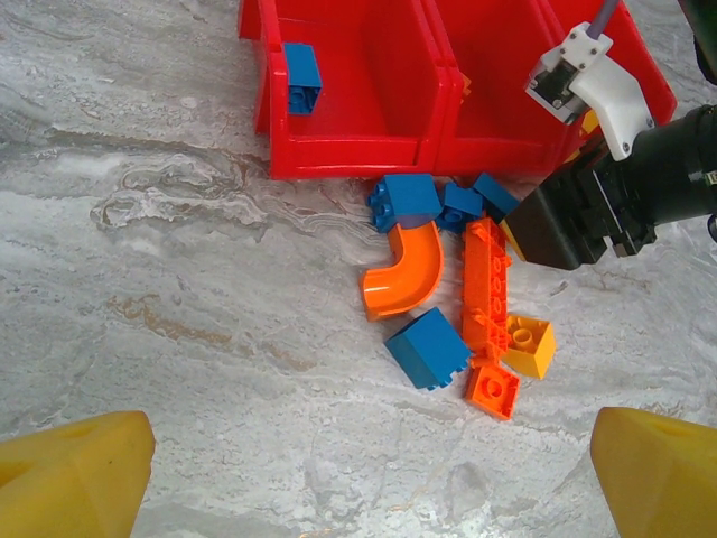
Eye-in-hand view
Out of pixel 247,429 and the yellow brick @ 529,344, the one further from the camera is the yellow brick @ 529,344.
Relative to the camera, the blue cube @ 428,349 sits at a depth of 10.8 inches.
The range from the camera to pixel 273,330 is 10.8 inches.
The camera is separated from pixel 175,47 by 12.8 inches.
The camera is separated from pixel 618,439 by 3.3 inches.
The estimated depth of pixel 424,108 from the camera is 12.2 inches.
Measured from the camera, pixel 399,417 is 11.1 inches away.
